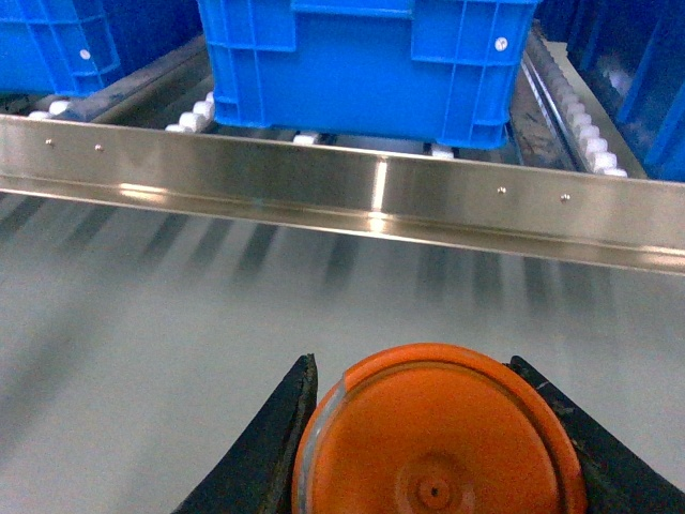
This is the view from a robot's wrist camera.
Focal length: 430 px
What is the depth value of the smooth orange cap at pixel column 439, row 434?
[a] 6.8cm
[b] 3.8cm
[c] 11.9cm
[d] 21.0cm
a
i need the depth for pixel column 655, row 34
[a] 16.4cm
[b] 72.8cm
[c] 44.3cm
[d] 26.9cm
c
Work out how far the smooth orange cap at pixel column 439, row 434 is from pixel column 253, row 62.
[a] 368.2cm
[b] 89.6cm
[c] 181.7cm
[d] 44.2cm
d
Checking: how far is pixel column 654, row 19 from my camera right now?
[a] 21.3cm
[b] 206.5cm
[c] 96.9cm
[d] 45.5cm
d
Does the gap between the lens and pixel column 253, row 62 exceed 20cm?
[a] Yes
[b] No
a
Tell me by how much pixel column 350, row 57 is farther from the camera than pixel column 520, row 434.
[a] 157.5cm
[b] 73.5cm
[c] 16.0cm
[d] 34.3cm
d
